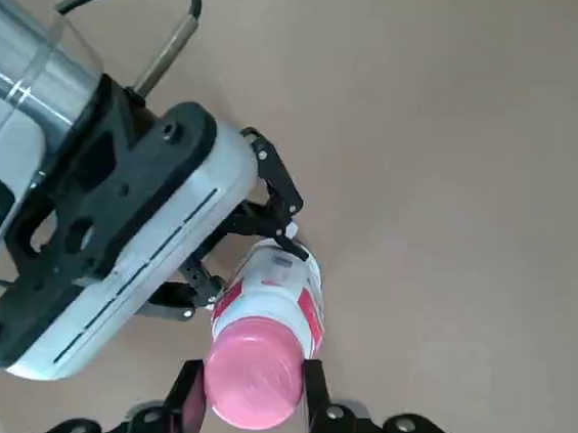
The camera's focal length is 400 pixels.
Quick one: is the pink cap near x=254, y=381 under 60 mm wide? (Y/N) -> Y
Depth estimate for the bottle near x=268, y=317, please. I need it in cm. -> 15.4 cm
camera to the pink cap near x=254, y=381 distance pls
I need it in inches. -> 5.4 in
